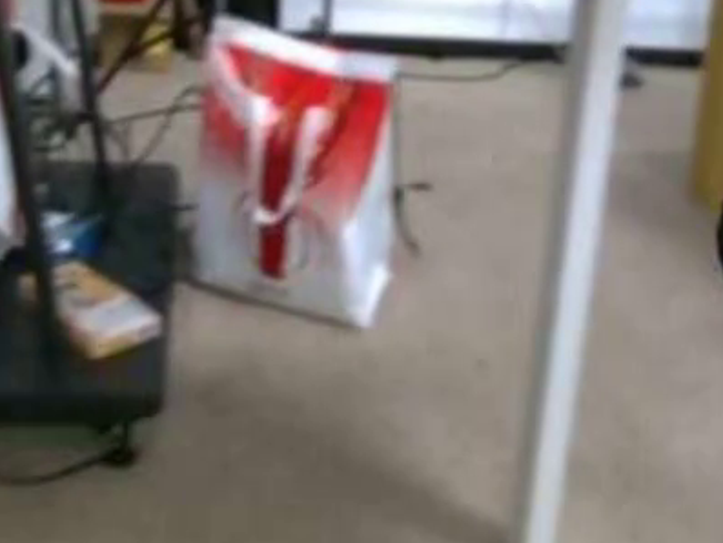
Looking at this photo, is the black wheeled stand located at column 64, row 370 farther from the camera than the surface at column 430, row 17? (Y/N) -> N.
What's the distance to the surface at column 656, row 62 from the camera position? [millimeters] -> It's 3289 millimeters away.
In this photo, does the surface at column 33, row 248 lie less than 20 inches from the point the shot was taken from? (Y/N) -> N.
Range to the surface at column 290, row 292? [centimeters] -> I'd say 138.1 centimeters.
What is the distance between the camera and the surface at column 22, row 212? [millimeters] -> The camera is 989 millimeters from the surface at column 22, row 212.
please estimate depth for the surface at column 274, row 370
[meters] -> 1.247 meters or so.
